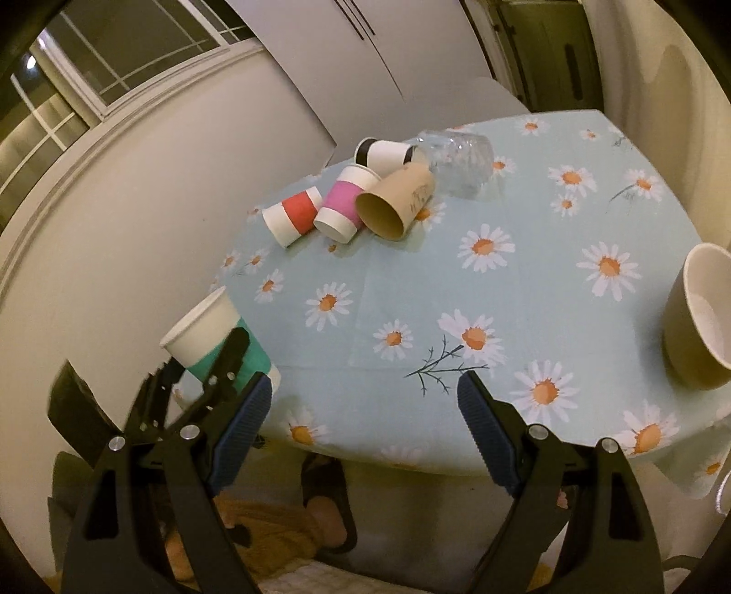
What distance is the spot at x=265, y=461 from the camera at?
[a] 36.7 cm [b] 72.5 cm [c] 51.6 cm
[b] 72.5 cm
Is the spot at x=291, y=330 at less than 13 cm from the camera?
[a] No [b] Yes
[a] No
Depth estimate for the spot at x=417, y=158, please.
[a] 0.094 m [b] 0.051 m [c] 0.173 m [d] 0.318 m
[d] 0.318 m
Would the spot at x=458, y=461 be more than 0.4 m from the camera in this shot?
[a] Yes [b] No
[b] No
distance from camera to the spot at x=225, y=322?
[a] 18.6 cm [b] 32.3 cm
[a] 18.6 cm
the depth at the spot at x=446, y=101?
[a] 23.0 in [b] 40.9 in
[a] 23.0 in
